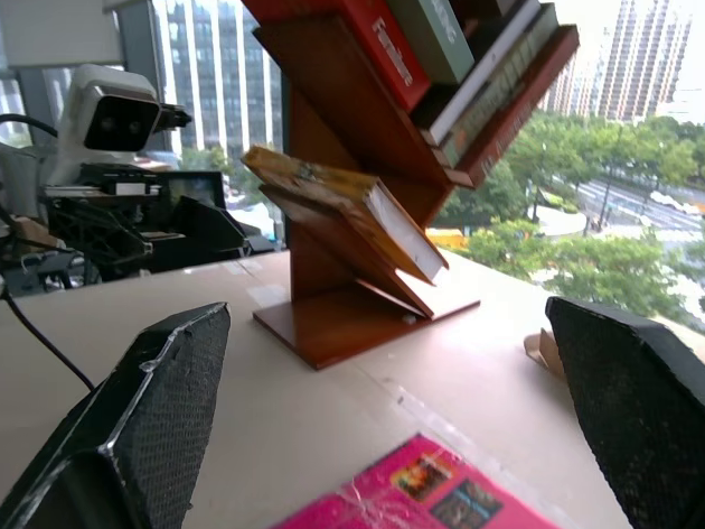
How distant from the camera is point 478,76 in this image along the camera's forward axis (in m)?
0.439

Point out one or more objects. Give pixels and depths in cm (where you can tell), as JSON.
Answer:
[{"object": "book", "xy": [341, 204], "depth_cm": 41.2}, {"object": "bookshelf", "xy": [330, 109]}]

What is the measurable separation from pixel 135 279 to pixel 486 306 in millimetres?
570

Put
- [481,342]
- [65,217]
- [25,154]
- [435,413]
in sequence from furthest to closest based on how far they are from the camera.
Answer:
[481,342] → [435,413] → [25,154] → [65,217]

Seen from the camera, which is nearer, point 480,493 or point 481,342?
point 480,493

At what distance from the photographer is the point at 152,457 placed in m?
0.065

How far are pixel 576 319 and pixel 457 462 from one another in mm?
276

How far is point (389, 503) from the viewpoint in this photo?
0.296 metres

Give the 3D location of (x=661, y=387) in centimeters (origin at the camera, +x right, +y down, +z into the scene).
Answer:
(4.6, 1.8, 6.6)

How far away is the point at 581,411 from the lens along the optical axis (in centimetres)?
8.7

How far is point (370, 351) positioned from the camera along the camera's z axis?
20.38 inches

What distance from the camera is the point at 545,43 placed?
458 mm

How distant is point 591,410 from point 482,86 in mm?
432

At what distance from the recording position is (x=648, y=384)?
0.226 ft

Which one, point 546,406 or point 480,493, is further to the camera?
point 546,406

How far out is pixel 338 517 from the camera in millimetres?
289

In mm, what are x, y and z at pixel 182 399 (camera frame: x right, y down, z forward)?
(-29, 23, 76)

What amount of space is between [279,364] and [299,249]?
17.6 cm
